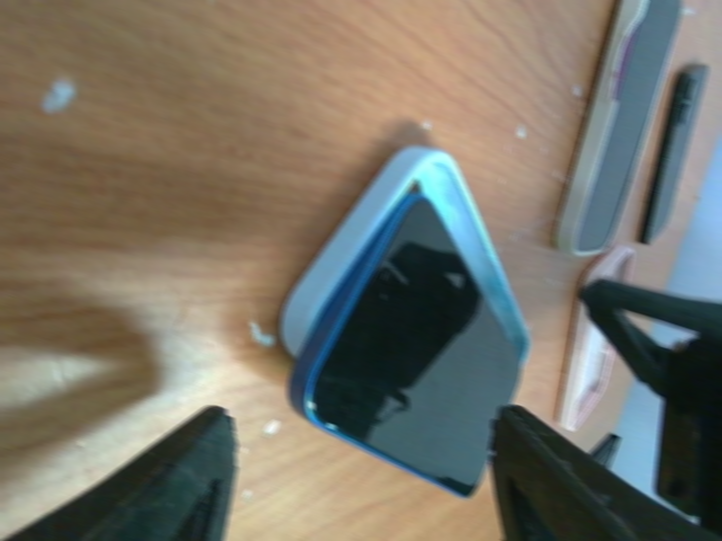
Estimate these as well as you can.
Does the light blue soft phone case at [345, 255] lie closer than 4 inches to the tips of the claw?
yes
